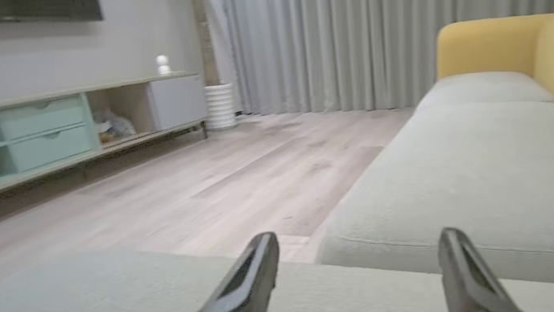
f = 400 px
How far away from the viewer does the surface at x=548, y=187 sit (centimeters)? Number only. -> 54.8
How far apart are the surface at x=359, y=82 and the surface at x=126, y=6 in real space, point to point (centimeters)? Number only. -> 191.4
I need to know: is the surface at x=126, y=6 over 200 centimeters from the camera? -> yes
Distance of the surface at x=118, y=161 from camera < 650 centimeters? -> yes
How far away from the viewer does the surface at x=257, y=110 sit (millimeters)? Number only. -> 4269
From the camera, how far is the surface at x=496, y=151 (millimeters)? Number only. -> 755
